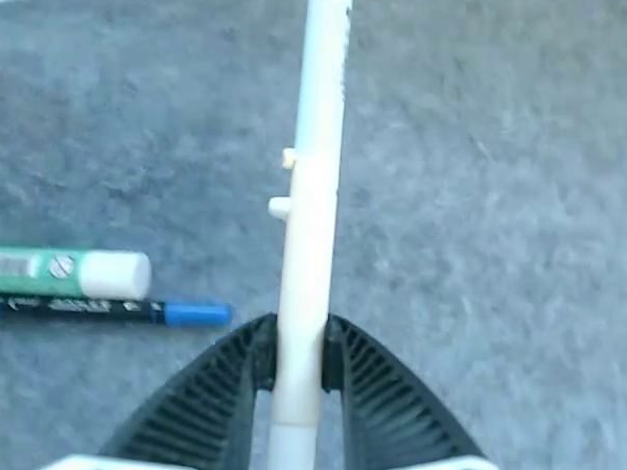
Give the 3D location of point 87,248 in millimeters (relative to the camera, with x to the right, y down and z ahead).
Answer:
(-100, 6, 213)

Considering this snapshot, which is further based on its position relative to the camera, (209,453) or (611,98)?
(611,98)

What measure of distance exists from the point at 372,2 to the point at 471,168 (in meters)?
0.10

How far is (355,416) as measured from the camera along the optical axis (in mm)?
91

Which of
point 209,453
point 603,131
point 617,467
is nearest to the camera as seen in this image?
point 209,453

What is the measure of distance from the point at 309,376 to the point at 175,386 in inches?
1.52

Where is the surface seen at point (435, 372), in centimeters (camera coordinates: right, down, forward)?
(5.1, 5.7, 19.5)

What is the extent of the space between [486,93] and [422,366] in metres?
0.13

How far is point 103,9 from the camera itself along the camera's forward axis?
0.778 ft

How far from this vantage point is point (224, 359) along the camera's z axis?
0.11 m

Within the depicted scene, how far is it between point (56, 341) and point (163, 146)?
9.7cm

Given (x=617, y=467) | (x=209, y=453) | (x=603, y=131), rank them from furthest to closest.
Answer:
(x=603, y=131)
(x=617, y=467)
(x=209, y=453)

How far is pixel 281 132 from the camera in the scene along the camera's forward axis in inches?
8.62

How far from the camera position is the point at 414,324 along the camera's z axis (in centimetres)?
19.9

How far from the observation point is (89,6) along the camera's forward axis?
238 millimetres

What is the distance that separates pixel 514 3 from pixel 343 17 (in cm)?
13.9

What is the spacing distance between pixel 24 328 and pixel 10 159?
7.9cm

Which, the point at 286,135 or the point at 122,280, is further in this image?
the point at 286,135

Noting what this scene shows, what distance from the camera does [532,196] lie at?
8.12 inches

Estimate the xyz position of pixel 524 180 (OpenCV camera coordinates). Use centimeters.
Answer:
(9.4, -2.4, 20.8)

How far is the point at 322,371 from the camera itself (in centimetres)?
12.6

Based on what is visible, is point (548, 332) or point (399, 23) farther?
point (399, 23)

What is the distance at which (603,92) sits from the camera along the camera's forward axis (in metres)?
0.21
